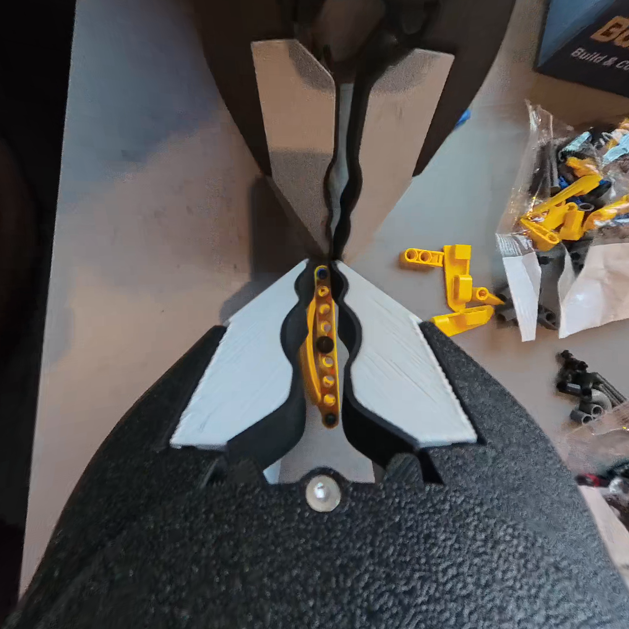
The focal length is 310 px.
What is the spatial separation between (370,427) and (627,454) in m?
0.226

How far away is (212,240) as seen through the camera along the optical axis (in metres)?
0.165

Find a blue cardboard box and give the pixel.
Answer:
(613, 21)

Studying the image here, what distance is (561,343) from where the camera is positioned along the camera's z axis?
0.183m

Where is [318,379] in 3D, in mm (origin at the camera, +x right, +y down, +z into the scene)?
(2, 27, 136)

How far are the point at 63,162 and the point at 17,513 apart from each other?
0.277m

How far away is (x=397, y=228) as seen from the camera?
0.171 metres

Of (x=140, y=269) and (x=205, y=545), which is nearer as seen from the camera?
(x=205, y=545)

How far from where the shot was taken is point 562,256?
177mm

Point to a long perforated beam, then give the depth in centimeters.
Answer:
(325, 346), 13.2 centimeters

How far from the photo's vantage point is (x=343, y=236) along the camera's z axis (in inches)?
5.54

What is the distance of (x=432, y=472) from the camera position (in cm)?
6.1

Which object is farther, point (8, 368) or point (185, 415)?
point (8, 368)

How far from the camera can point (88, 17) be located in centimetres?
15.0

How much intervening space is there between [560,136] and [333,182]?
132mm

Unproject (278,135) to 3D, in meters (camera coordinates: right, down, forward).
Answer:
(-0.012, -0.063, 0.104)

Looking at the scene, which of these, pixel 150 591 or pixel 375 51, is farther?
pixel 375 51

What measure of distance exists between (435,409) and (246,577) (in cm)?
4.7

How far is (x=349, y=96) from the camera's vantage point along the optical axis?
0.164 metres
